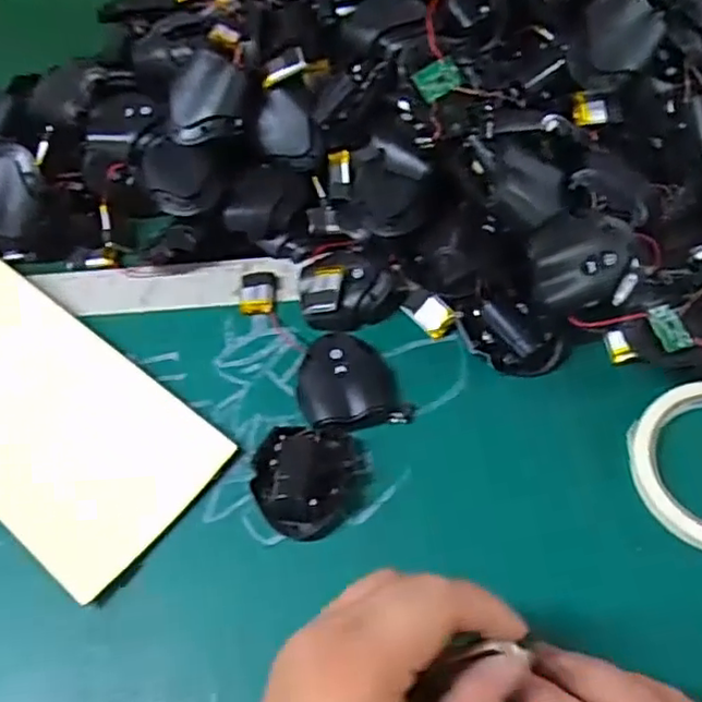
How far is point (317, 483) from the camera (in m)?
0.354
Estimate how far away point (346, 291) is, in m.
0.415
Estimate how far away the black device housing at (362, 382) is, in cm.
39.5
